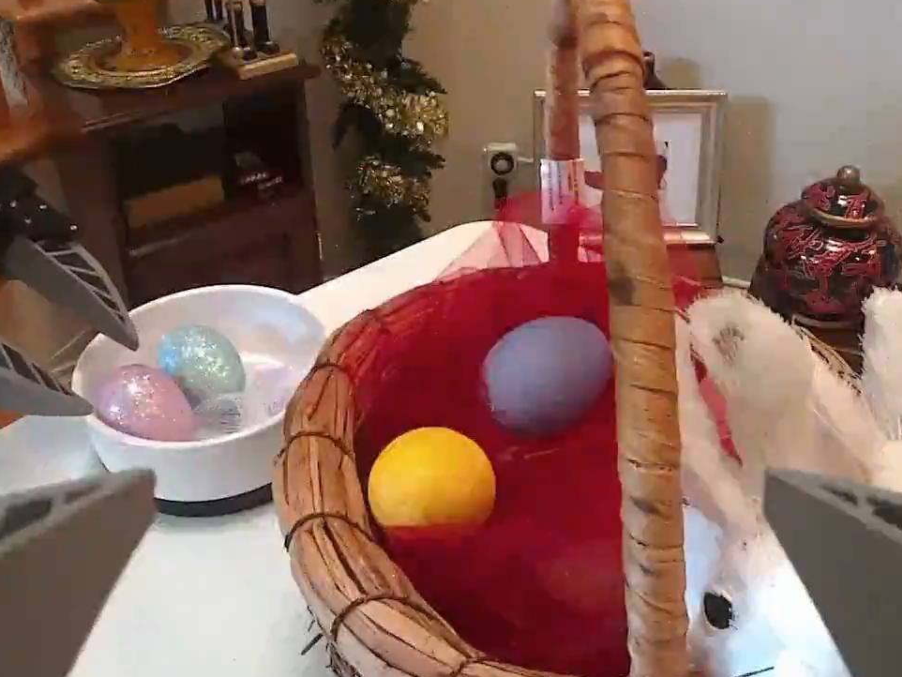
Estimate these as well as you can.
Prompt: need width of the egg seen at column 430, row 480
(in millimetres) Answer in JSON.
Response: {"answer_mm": 41}

